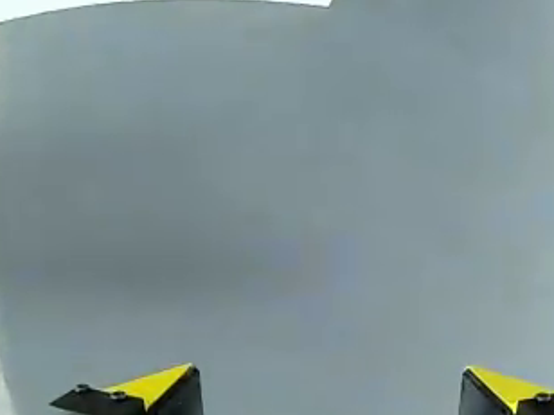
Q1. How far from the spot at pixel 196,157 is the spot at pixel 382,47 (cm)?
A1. 16.5

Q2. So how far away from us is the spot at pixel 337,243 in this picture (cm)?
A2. 27.0

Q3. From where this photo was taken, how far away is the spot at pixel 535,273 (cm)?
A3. 27.8

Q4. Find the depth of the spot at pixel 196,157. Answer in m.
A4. 0.266

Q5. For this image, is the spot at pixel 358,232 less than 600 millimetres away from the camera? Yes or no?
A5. yes

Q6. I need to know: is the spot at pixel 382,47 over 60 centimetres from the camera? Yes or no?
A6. no

